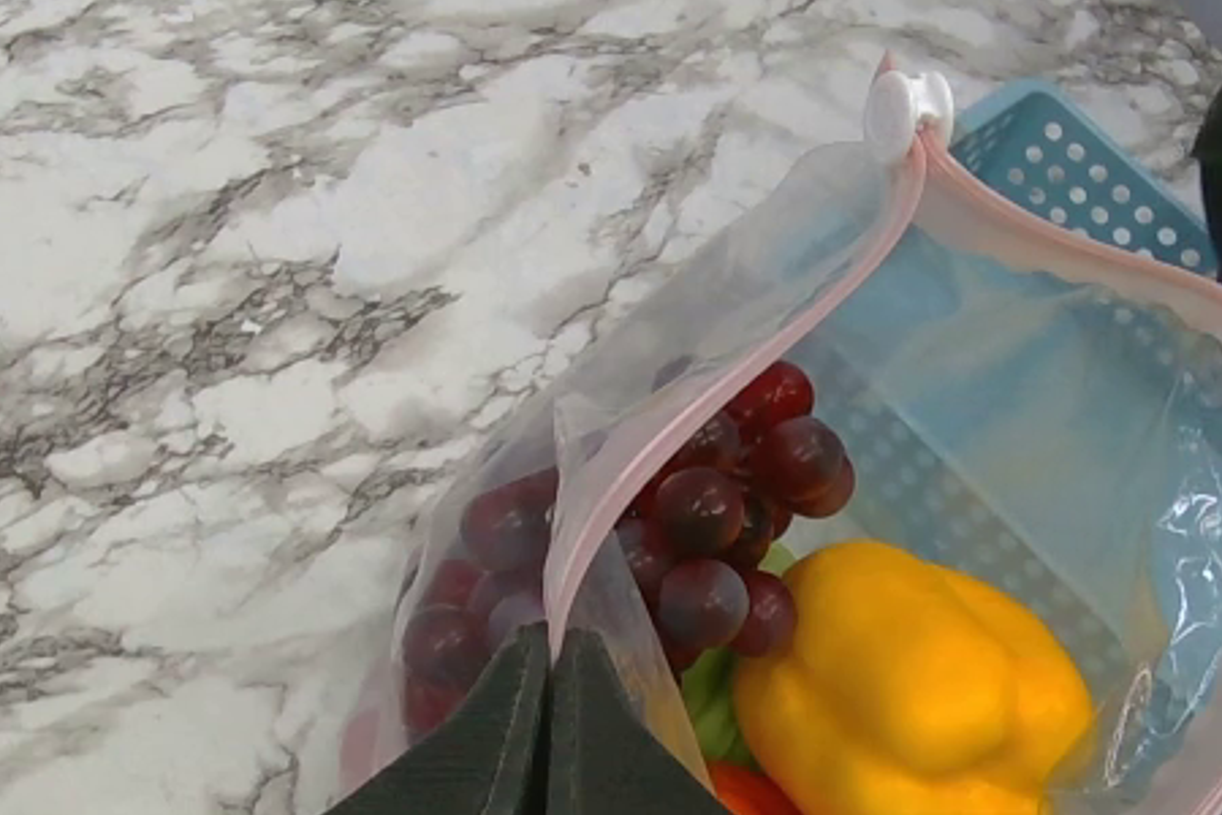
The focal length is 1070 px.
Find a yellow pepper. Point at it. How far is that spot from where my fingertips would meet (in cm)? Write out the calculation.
Where the fingertips would meet: pixel (558, 653), depth ≈ 14.9 cm
Yellow pepper: pixel (919, 707), depth ≈ 22.2 cm
Forward = object depth − fingertip depth = 22.2 − 14.9 = 7.3 cm
Right of the fingertips ≈ 7.2 cm
Down from the fingertips ≈ 2.1 cm
Total distance = √(forward² + right² + down²) = √(7.3² + 7.2² + 2.1²) = 10.5 cm
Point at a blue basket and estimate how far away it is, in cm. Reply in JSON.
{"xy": [1027, 139], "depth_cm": 52.6}
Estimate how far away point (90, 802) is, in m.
0.370
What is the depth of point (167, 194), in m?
0.473
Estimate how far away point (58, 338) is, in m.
0.435
